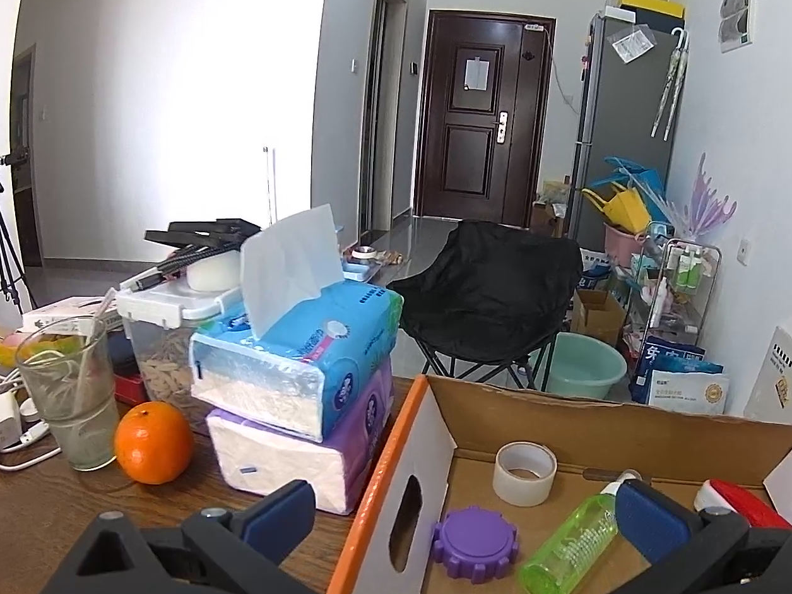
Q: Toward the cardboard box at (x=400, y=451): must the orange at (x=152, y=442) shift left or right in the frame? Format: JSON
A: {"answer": "right"}
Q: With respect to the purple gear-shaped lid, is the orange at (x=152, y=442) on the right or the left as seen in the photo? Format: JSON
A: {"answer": "left"}
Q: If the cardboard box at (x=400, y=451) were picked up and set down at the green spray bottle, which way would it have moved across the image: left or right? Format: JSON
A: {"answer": "right"}
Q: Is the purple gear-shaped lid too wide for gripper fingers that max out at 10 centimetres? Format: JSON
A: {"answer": false}
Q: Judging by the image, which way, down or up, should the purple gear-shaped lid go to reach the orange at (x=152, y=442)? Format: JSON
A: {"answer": "up"}
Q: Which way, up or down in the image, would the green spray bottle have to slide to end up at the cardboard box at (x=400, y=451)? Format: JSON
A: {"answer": "up"}
